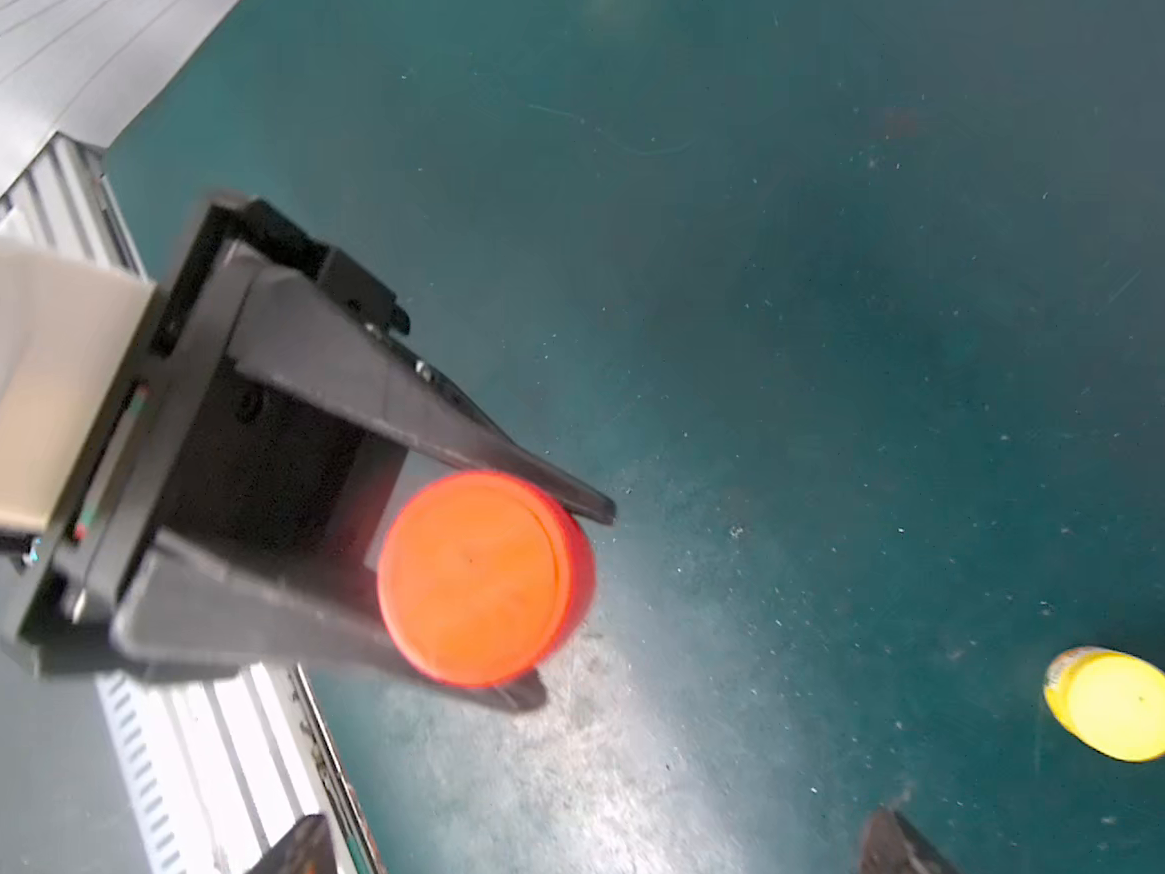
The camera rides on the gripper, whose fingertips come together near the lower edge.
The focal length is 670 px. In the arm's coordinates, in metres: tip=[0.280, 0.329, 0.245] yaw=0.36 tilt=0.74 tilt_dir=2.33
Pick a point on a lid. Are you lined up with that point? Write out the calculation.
Lid: at (488, 555)
Spot straight below the gripper: (755, 691)
Error right in the image ≈ -0.018 m
Error up in the image ≈ 0.040 m
Image right, in the arm's axes = (cos(yaw), sin(yaw)) = (cos(0.36), sin(0.36)) = (0.936, 0.352)
Image up, in the arm's axes = (-sin(yaw), cos(yaw)) = (-0.352, 0.936)
Move = error right × image right + error up × image up = -0.018 × (0.936, 0.352) + 0.040 × (-0.352, 0.936) = (-0.031, 0.031) m
Goal = tip + move = (0.280, 0.329) + (-0.031, 0.031) = (0.249, 0.360) m
Length of the move = √((-0.031)² + 0.031²) = 0.044 m
Lined up (within 0.02 m)? 0.044 ≥ 0.02, so no
